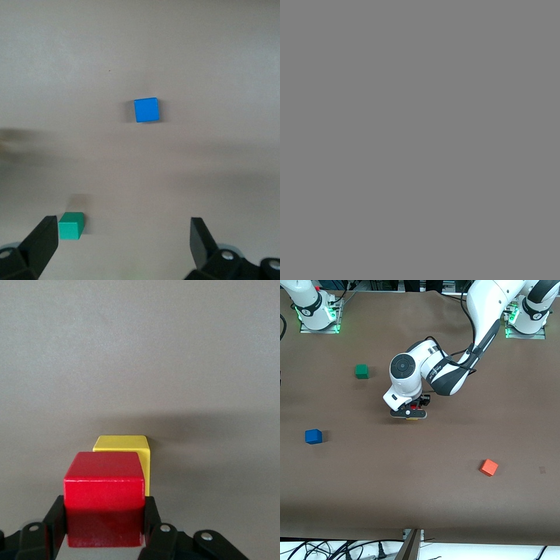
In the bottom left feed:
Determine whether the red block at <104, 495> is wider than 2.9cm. Yep.
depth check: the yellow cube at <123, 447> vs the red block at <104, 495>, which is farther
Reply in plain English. the yellow cube
